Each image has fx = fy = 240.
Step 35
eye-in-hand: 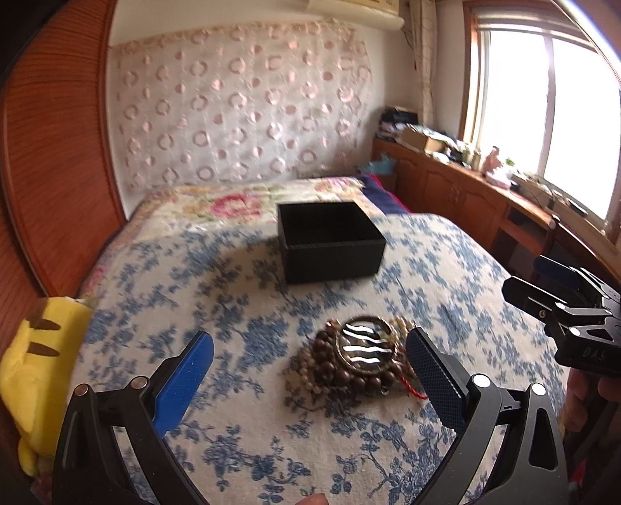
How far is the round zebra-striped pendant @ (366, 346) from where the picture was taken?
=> 204 mm
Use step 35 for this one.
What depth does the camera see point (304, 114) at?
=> 1797 mm
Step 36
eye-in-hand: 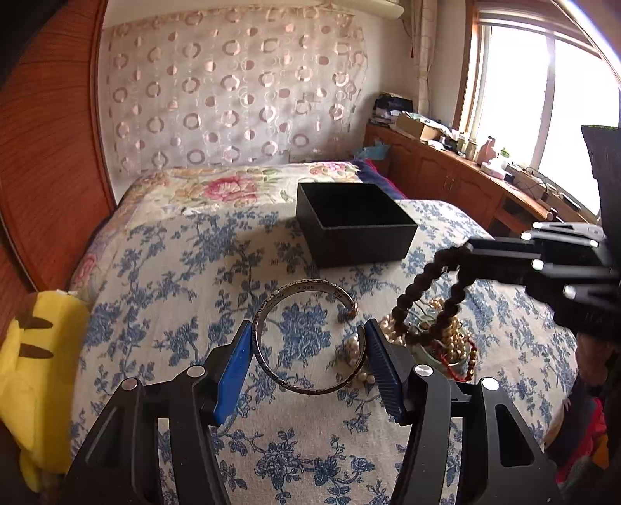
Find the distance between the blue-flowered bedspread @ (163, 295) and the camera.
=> 228 mm
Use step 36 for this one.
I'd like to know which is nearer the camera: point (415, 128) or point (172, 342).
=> point (172, 342)
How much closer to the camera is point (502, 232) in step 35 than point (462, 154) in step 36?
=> 354 mm
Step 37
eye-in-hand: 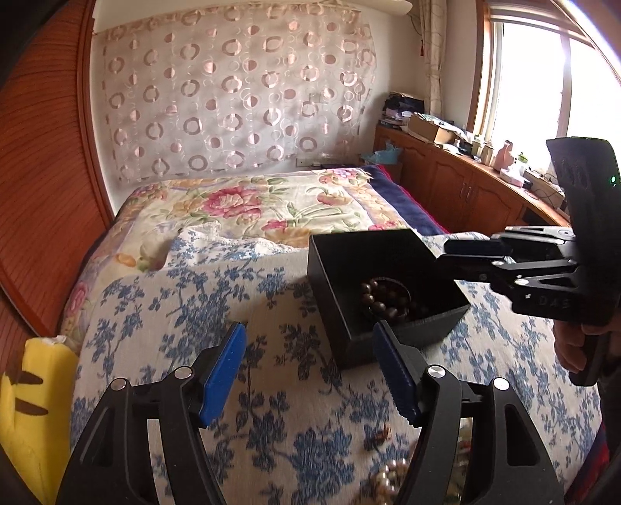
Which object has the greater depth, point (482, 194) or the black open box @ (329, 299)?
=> point (482, 194)
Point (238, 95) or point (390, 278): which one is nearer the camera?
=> point (390, 278)
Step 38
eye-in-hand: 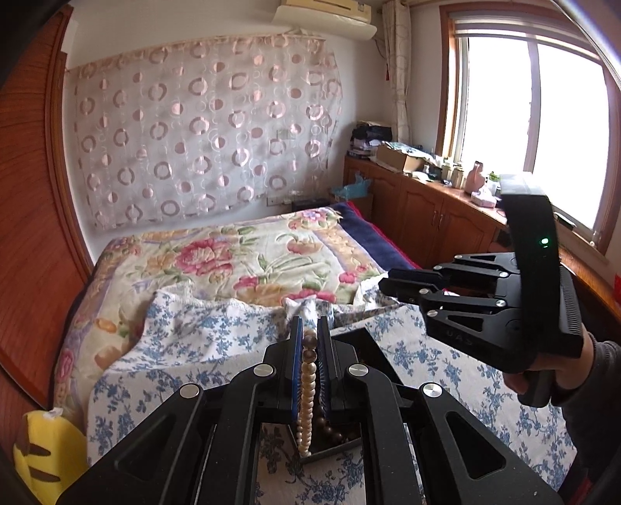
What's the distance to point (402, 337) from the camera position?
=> 342 mm
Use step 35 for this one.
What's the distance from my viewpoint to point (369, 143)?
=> 2089 mm
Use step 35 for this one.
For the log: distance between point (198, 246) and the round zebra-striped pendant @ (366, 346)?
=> 299 mm
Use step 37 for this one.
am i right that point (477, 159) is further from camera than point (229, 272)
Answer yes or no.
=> yes
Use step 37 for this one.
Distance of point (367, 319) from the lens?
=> 237 mm
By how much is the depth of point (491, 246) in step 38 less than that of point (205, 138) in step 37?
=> 540 mm
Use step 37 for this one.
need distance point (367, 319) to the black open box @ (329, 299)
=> 64 mm
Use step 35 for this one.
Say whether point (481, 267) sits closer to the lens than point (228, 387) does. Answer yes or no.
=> no
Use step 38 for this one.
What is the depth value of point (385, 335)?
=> 345 mm
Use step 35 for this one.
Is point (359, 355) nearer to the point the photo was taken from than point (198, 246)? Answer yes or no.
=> yes
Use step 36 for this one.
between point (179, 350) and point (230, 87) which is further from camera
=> point (230, 87)
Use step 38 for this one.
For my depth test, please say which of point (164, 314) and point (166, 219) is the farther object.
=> point (166, 219)
